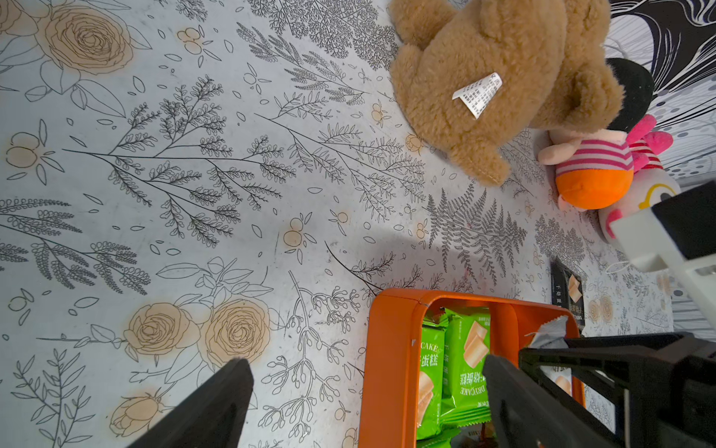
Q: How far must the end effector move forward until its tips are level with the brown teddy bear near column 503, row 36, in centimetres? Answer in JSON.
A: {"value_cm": 14.0}
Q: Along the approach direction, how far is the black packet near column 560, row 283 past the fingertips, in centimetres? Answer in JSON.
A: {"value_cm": 18.4}
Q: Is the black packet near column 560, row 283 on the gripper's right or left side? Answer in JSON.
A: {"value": "right"}
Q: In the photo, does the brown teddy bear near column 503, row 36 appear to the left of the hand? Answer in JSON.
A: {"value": false}
